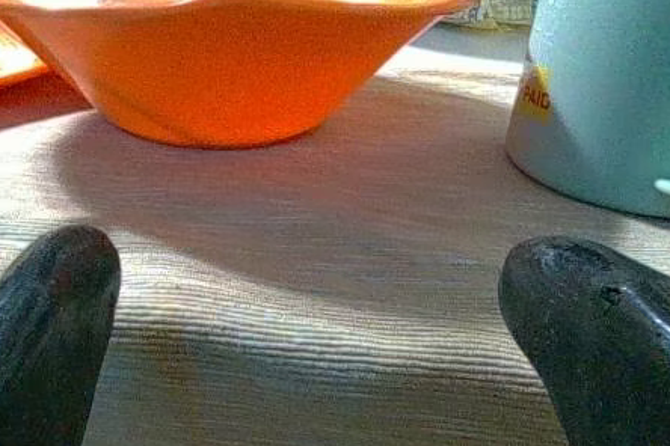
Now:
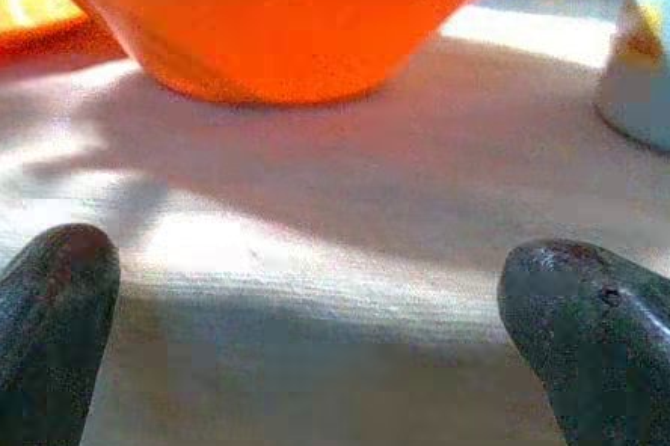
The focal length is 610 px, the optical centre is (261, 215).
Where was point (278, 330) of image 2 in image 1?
[213, 354]
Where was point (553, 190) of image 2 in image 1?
[461, 227]
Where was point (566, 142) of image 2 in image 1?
[479, 182]
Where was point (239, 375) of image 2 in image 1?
[179, 395]
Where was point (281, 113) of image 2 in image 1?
[227, 155]
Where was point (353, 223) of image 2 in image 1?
[283, 258]
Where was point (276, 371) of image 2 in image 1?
[212, 390]
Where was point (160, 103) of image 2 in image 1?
[115, 145]
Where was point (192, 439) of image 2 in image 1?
out of view
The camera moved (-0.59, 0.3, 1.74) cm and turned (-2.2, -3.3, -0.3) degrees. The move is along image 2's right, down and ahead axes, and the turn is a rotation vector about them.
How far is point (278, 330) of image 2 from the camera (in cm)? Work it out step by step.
Match in image 1: (213, 354)
Lens distortion: small
Without the rotation = (213, 354) rotated by (2.2, 3.3, 0.3) degrees = (248, 329)
Disparity in x = 248 - 278 = -30 px
Pixels from centre = 248 - 261 = -13 px
Depth = (focal length * move right - pixels from centre * move ahead) / disparity = (610 * (-0.59) - (-13) * 1.74) / (-30) = (-359.9 - (-22.62)) / (-30) = -337.28 / (-30) = 11.2 cm
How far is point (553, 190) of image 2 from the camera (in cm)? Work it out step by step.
Match in image 1: (461, 227)
Lens distortion: small
Without the rotation = (461, 227) rotated by (2.2, 3.3, 0.3) degrees = (501, 205)
Disparity in x = 501 - 553 = -52 px
Pixels from centre = 501 - 261 = 240 px
Depth = (focal length * move right - pixels from centre * move ahead) / disparity = (610 * (-0.59) - 240 * 1.74) / (-52) = (-359.9 - 417.6) / (-52) = -777.5 / (-52) = 15.0 cm
